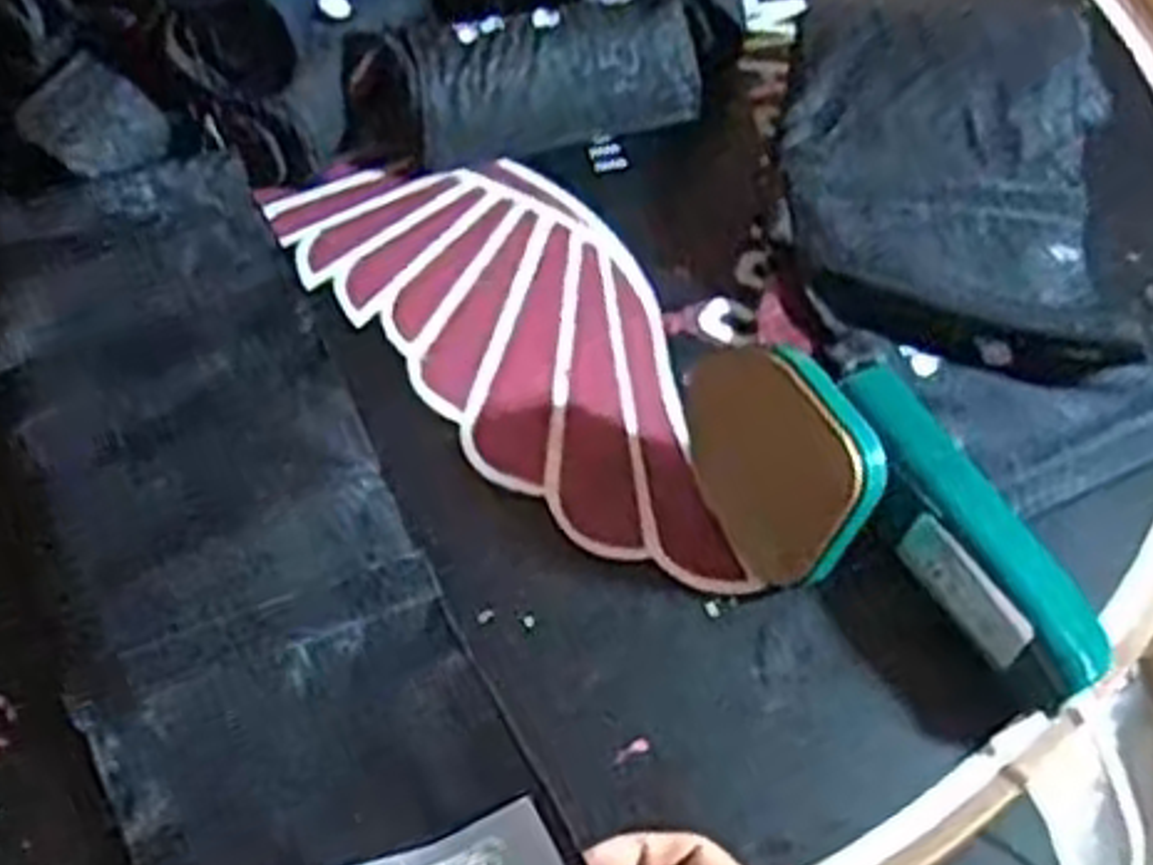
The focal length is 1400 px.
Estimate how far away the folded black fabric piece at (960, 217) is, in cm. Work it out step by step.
Opposite edges: (1012, 6), (1014, 377)
Actual size ~ 17.7 cm
Apparent size = sqrt((1014 - 1012)**2 + (377 - 6)**2) = 371 px
Depth = focal length * actual size / apparent size = 1400 * 17.7 / 371 = 66.8 cm
